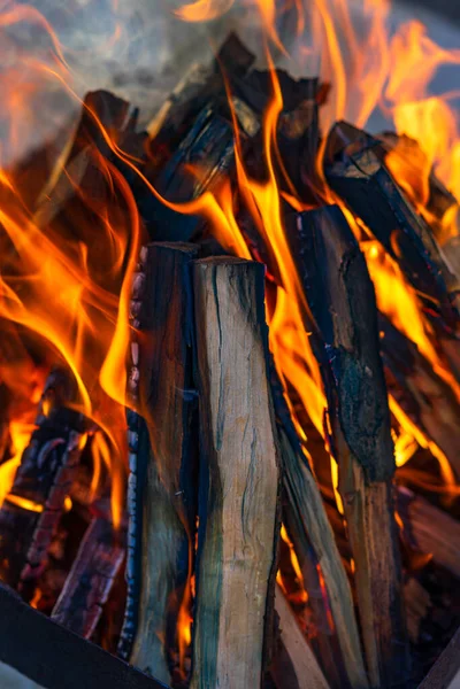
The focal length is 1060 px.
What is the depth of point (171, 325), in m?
0.70
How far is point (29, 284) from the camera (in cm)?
80.4
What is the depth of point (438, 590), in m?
0.83
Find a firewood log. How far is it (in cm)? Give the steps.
Position in the image: (165, 447)
Endpoints: (161, 678), (165, 244)
Size in the image = sqrt((165 - 161)^2 + (678 - 244)^2) = 434 px
Physical size ≈ 29.0 cm
Depth = focal length * physical size / size in the image = 1060 * 29.0 / 434 = 70.8 cm
